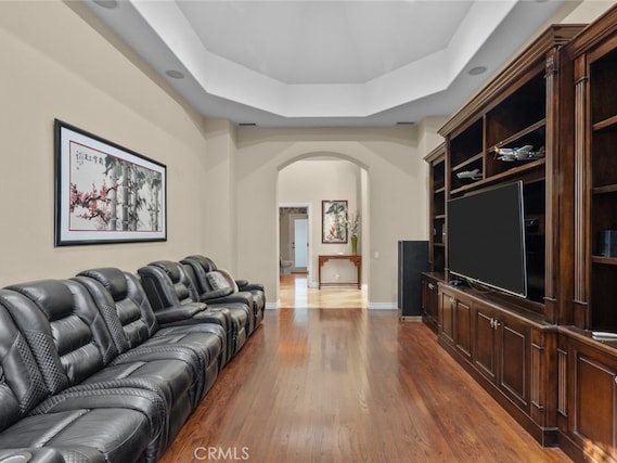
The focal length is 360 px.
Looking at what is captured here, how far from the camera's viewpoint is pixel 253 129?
6635mm

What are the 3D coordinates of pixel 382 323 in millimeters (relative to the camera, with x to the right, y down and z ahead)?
(1161, 1443, 5549)

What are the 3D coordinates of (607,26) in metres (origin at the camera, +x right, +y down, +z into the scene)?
(1.74, -1.19, 2.01)

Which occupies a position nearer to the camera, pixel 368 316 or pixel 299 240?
pixel 368 316

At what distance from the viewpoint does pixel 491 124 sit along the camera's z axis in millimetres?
3382

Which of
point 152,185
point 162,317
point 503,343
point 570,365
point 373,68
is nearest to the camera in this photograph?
point 570,365

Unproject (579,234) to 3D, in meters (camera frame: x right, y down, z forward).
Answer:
(1.74, 0.02, 2.23)

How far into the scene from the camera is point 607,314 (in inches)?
88.2

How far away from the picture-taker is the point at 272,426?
2616 mm

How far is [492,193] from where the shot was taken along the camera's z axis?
316cm

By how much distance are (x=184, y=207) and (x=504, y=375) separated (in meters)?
4.56

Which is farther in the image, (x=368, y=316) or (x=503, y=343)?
(x=368, y=316)

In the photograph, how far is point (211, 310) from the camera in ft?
12.3

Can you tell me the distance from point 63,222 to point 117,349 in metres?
1.12

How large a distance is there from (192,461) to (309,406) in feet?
3.23

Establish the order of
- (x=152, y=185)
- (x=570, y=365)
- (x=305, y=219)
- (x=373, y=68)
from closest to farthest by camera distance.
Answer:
(x=570, y=365)
(x=152, y=185)
(x=373, y=68)
(x=305, y=219)

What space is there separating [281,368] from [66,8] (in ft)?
12.2

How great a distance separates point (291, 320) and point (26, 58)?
450 centimetres

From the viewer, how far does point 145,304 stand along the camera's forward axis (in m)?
3.29

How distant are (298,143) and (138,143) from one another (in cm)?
314

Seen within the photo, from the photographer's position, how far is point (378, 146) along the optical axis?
6.50 meters

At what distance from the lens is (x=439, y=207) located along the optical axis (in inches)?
218

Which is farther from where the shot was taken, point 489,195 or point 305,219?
point 305,219
